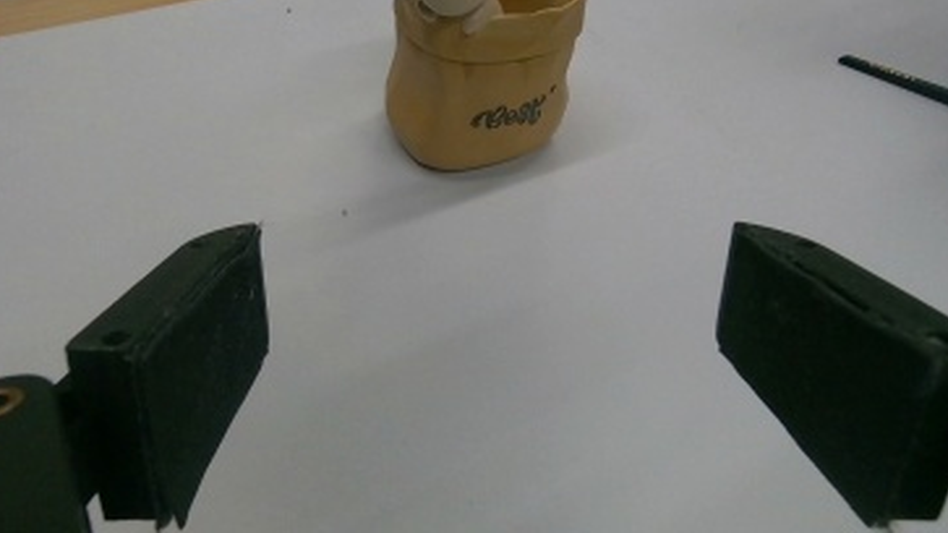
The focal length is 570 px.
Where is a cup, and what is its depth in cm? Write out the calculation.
Location: (487, 56)
Opposite edges: (394, 30), (568, 67)
Size in the image = √((568 - 394)² + (67 - 30)²) = 178 px
Real size ≈ 7.4 cm
Depth = focal length × real size / size in the image = 570 × 7.4 / 178 = 23.7 cm
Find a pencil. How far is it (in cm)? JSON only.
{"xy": [912, 87], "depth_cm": 31.2}
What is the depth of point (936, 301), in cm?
22.2
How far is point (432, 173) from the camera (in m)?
0.262
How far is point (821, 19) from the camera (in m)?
0.361
